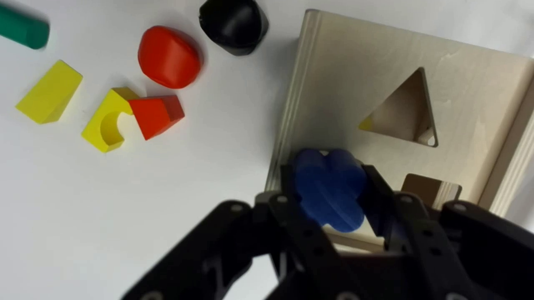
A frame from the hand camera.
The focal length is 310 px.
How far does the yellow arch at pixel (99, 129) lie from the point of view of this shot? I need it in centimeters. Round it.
30 cm

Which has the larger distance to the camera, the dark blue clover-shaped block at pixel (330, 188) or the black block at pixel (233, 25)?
the black block

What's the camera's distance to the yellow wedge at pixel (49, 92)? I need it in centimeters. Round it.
32 cm

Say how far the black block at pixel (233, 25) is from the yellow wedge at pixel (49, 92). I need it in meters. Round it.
0.21 m

